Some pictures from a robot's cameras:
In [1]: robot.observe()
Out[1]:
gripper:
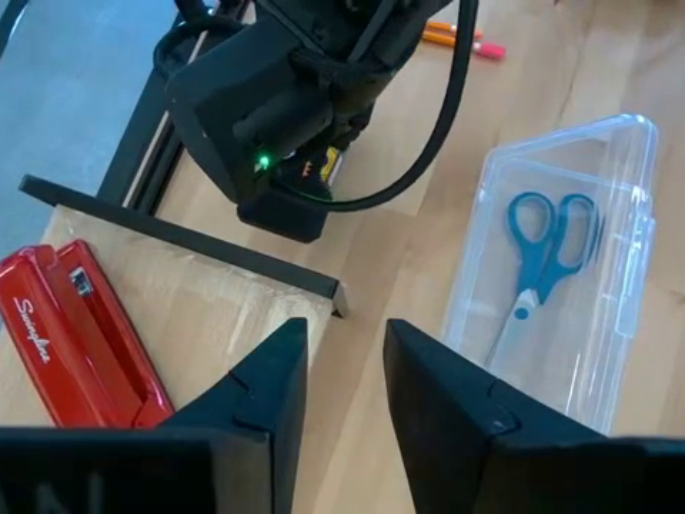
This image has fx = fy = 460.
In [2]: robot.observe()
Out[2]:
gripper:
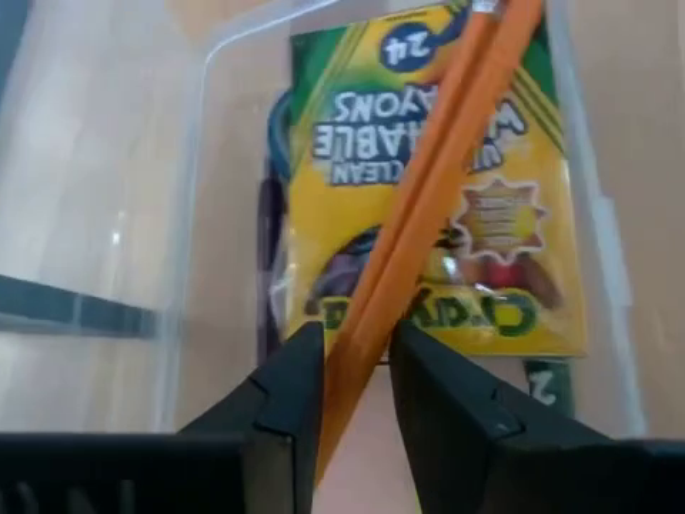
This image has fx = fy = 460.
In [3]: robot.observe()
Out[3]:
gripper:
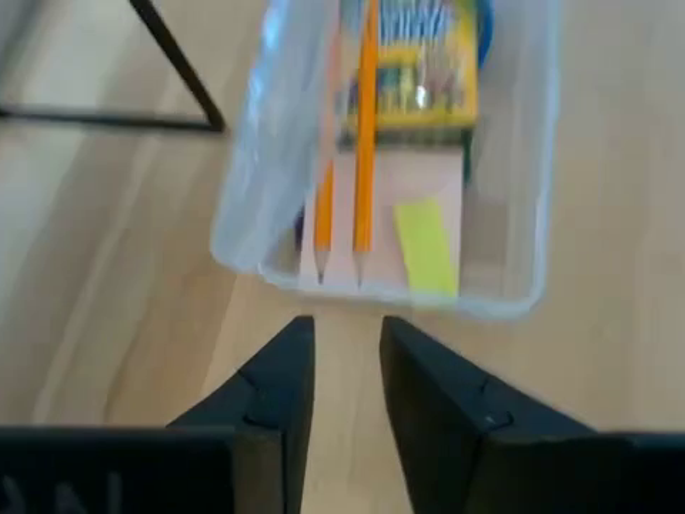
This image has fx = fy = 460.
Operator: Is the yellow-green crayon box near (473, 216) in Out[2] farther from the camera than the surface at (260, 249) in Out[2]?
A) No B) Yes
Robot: A
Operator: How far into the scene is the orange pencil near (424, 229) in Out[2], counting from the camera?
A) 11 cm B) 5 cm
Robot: A
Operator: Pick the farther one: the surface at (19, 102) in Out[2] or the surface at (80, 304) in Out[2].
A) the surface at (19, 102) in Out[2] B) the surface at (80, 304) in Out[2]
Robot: A
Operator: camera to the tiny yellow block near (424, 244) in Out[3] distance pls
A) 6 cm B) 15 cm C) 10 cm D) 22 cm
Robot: D
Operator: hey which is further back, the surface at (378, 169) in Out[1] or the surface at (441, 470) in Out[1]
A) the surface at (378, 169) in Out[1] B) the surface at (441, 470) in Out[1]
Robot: A
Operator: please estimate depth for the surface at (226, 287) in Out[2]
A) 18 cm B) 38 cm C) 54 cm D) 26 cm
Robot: A
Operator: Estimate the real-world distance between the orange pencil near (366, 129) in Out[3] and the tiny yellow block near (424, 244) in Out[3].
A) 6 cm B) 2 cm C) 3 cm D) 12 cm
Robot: A
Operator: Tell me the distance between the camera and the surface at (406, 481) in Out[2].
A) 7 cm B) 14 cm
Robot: B
